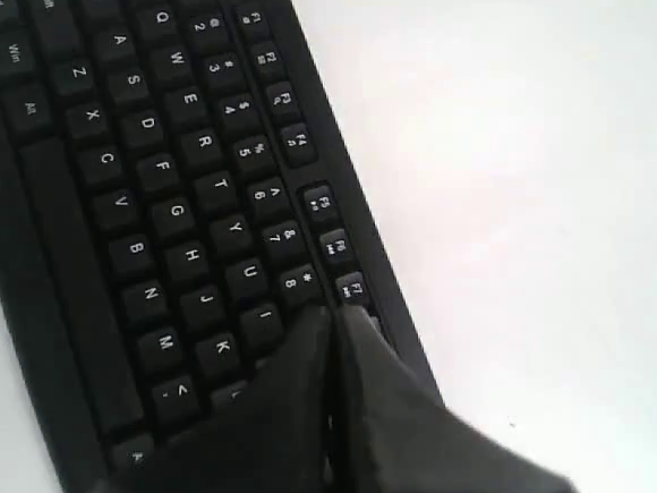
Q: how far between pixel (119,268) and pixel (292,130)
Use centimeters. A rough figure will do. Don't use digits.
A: Nine centimetres.
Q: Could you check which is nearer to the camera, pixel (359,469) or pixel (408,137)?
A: Pixel (359,469).
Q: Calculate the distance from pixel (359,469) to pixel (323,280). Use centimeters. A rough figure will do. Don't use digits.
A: Seventeen centimetres.
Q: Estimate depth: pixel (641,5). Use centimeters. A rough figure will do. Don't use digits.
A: Twenty-eight centimetres.
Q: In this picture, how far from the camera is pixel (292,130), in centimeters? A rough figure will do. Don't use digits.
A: Twenty-three centimetres.
